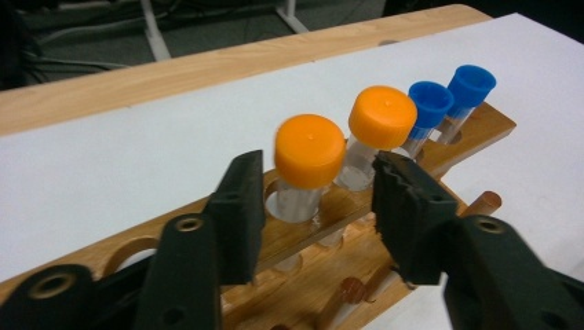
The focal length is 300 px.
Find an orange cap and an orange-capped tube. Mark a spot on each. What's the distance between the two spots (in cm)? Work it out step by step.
Orange cap: pixel (309, 154), depth ~ 8.3 cm
Orange-capped tube: pixel (383, 113), depth ~ 8.5 cm
Gap across the image ~ 2.5 cm
Depth gap = 8.5 - 8.3 = 0.2 cm
Distance = sqrt(gap across the image**2 + depth gap**2) = sqrt(2.5**2 + 0.2**2) = 2.5 cm
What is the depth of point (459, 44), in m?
0.404
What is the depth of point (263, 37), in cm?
158.2
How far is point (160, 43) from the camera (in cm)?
142.2
